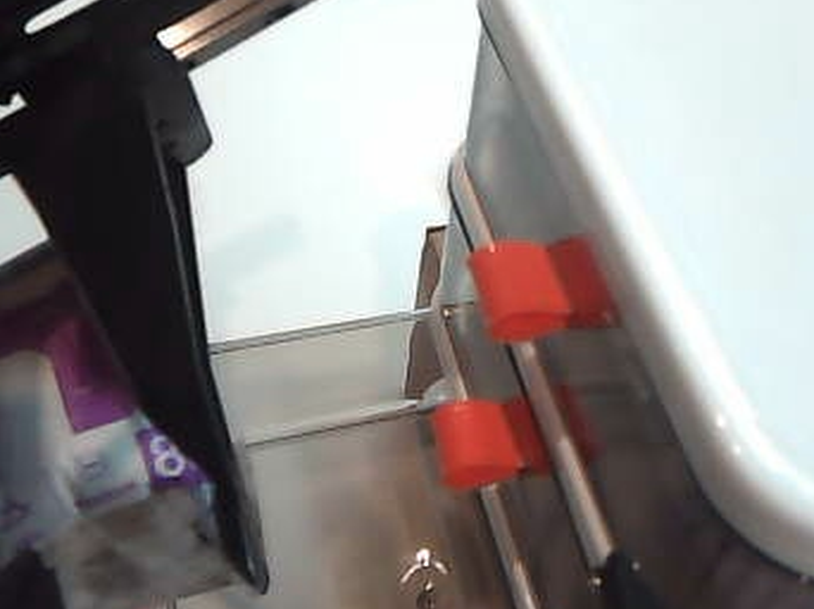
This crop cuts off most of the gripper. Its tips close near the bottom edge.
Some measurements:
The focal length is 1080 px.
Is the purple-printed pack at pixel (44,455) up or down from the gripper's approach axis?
In gripper coordinates, pointing straight at the purple-printed pack at pixel (44,455) requires the gripper to move down.

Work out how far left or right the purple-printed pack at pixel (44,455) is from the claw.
Roughly 5.1 cm to the left for the purple-printed pack at pixel (44,455).

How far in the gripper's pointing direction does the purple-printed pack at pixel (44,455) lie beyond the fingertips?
Estimated 5.4 cm.

